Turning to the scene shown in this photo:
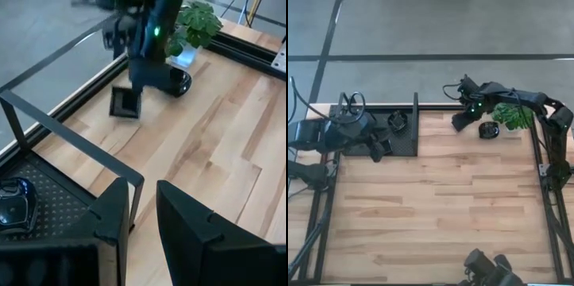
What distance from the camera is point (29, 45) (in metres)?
2.055

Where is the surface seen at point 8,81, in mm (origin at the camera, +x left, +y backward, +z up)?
(974, -1781, 446)

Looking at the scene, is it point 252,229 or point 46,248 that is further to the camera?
point 252,229

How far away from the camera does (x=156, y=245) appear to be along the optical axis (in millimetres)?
379

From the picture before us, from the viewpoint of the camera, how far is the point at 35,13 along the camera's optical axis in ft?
7.713

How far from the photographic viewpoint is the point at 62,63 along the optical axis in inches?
76.80

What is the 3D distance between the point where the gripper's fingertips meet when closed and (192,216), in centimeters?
3.9

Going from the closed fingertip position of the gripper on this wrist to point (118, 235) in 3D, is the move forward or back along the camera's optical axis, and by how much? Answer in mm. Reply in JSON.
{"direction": "back", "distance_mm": 48}

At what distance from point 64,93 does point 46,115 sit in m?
1.526

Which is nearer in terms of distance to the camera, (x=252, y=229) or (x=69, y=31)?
(x=252, y=229)

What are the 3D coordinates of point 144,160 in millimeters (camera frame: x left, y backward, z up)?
(-3, -468, -32)

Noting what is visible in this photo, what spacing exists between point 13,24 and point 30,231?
243.5 cm

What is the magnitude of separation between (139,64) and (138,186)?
0.212 meters

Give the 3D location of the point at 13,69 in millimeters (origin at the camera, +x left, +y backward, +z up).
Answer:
(975, -1863, 555)

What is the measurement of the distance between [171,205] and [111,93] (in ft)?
1.586

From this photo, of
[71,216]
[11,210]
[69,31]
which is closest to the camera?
[11,210]

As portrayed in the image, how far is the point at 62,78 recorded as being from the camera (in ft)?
6.023

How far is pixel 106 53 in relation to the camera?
81.38 inches

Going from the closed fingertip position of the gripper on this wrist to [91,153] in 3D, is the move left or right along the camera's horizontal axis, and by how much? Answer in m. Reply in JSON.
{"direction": "left", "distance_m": 0.058}

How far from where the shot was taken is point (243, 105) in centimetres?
57.8

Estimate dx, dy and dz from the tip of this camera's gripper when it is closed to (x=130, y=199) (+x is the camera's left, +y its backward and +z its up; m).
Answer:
(0.016, -0.192, -0.046)

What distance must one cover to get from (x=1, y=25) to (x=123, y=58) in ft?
7.095

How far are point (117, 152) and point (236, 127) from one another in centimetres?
25.2

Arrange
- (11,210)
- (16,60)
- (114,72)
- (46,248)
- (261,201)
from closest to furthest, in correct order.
(46,248)
(11,210)
(261,201)
(114,72)
(16,60)

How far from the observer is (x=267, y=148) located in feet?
1.683

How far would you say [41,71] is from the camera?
6.147ft

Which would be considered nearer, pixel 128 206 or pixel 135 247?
pixel 128 206
